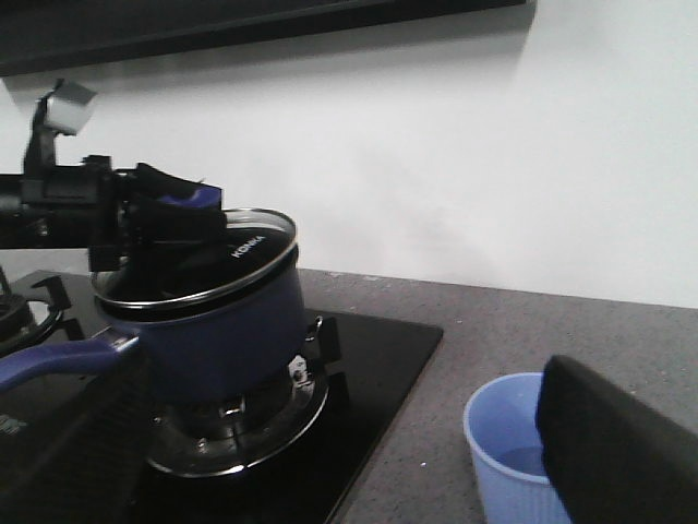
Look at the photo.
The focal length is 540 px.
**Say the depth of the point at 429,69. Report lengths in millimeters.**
547 millimeters

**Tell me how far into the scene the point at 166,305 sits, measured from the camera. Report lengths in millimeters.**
384 millimeters

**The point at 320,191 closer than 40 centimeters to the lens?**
no

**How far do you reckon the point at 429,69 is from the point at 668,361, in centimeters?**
35.2 centimeters

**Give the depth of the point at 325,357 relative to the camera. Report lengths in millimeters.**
518 millimeters

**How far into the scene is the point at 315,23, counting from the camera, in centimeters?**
51.8 centimeters

